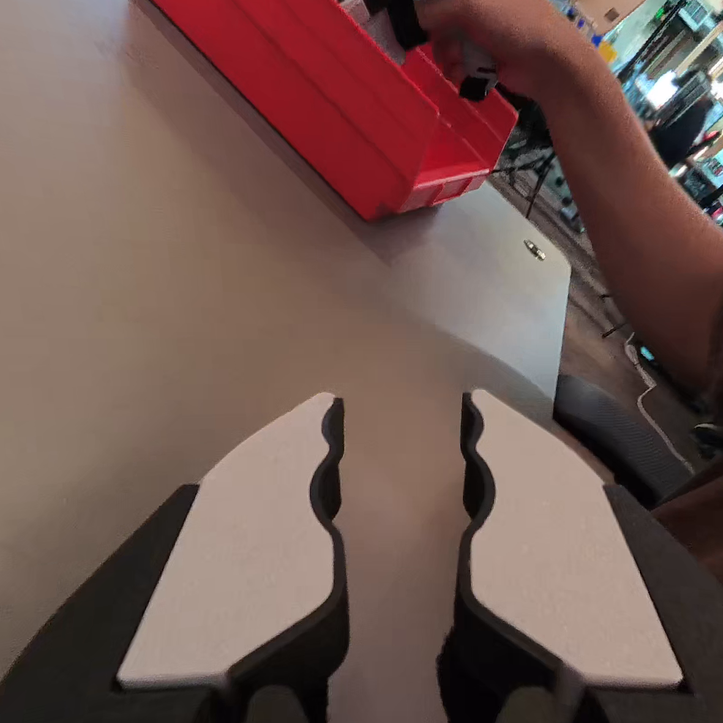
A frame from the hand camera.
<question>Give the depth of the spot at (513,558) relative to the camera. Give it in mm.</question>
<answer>72</answer>
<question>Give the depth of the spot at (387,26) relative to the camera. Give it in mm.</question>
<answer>451</answer>
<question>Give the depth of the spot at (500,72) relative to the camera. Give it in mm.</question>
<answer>443</answer>
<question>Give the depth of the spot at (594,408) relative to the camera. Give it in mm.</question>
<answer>444</answer>
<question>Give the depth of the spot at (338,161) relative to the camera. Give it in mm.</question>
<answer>417</answer>
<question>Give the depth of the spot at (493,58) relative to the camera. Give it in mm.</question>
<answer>443</answer>
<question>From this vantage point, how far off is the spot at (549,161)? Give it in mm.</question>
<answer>2748</answer>
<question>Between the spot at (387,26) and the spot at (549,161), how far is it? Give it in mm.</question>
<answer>2622</answer>
